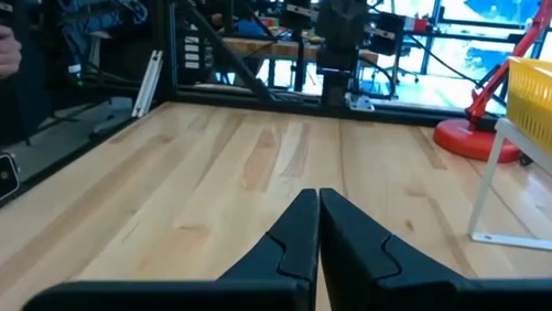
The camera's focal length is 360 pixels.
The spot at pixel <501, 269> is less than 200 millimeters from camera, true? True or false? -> False.
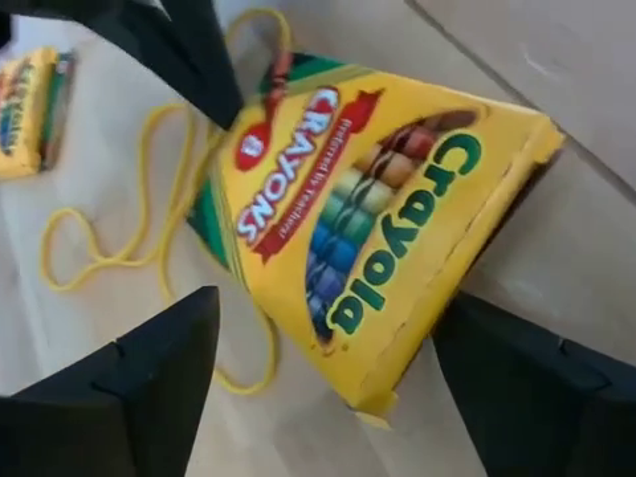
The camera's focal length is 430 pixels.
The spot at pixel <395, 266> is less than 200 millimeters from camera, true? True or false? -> True.
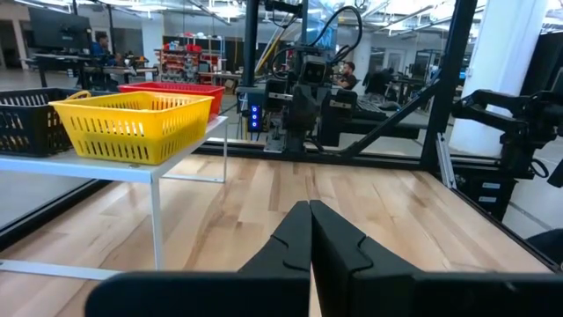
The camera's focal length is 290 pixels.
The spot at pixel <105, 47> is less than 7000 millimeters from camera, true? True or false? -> True.
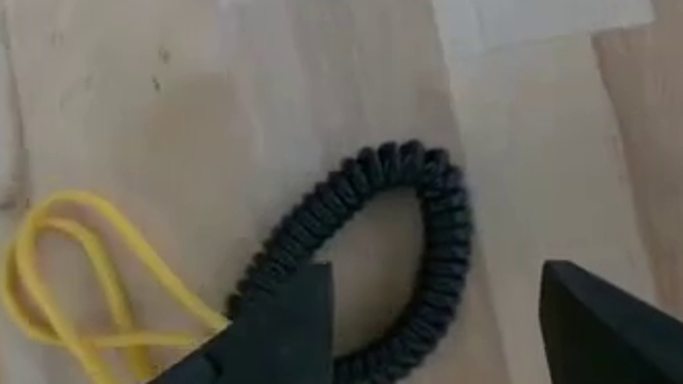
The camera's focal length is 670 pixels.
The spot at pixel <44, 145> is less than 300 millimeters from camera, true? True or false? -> True.
